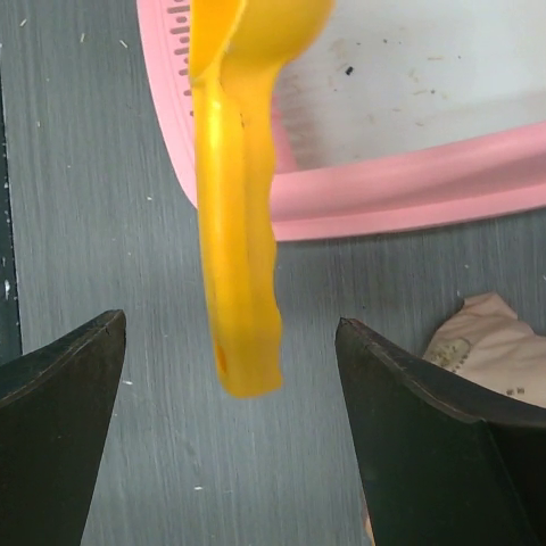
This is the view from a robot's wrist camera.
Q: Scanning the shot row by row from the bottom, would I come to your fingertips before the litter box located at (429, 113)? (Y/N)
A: Y
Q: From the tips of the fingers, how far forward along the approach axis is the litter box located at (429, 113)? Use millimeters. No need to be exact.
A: 234 millimeters
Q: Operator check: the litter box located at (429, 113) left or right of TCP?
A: right
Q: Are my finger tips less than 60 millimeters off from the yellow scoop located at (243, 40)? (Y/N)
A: N
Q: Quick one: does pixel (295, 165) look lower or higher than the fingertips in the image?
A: higher
